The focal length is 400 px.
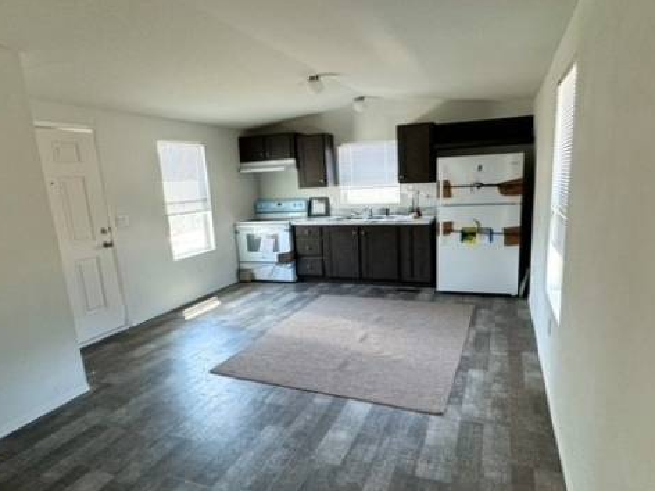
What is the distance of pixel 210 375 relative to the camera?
3077 mm

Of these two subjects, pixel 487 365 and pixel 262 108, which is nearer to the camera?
pixel 487 365

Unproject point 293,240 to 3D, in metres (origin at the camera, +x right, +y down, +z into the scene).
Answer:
(-0.54, -0.06, 5.72)

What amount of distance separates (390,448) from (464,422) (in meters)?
0.52

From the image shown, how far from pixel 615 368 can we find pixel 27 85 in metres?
3.85

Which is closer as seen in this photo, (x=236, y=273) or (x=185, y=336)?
(x=185, y=336)

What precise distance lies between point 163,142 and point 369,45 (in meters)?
2.95

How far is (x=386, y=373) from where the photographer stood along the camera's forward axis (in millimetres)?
3011

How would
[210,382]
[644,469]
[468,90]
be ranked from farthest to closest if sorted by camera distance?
[468,90], [210,382], [644,469]

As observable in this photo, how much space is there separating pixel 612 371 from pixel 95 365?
3.58m

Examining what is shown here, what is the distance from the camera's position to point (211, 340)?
3761 millimetres

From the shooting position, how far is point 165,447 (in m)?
2.20

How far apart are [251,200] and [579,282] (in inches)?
203

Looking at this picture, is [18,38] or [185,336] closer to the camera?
[18,38]

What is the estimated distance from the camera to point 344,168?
5.88 meters

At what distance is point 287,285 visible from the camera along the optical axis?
5.69m

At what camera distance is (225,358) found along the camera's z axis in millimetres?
3362

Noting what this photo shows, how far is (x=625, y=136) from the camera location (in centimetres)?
119

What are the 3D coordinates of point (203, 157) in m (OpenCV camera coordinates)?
(-1.71, -1.18, 5.23)

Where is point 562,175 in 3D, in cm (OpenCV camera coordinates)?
(137, -41, 250)

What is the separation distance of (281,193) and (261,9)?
4.17m

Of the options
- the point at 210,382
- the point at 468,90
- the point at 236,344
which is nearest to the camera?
the point at 210,382

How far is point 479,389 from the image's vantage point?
9.16ft
